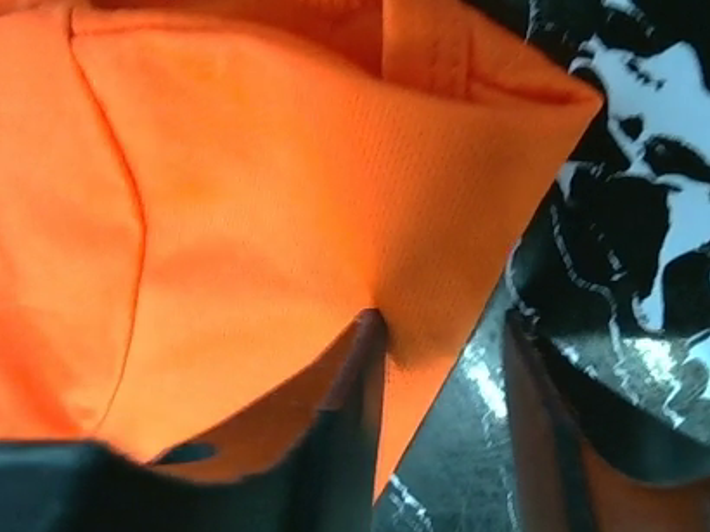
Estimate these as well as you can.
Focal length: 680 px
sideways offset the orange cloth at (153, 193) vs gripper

0.070 m to the left

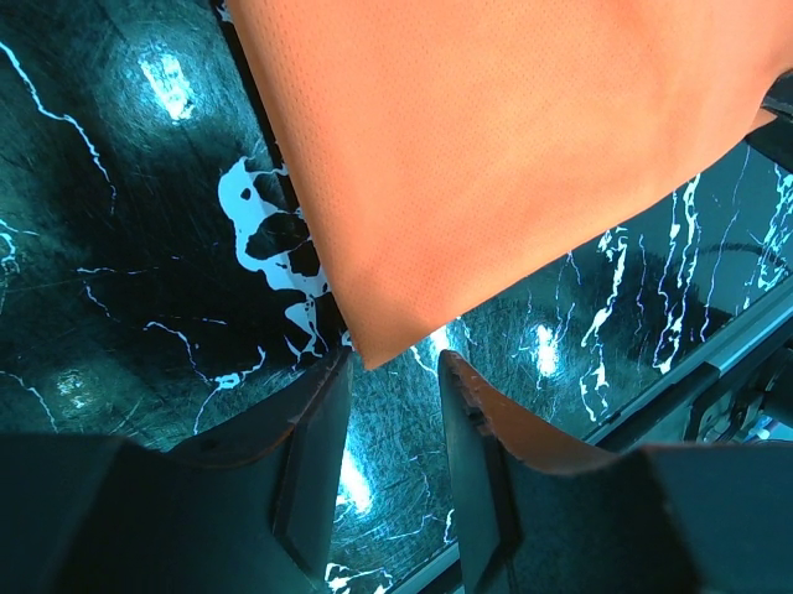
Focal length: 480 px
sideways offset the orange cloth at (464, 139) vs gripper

0.020 m to the right

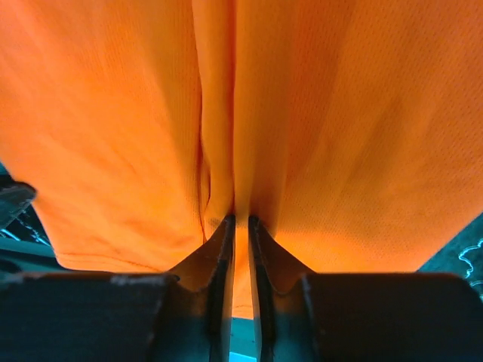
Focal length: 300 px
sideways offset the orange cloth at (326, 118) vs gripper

0.029 m to the right

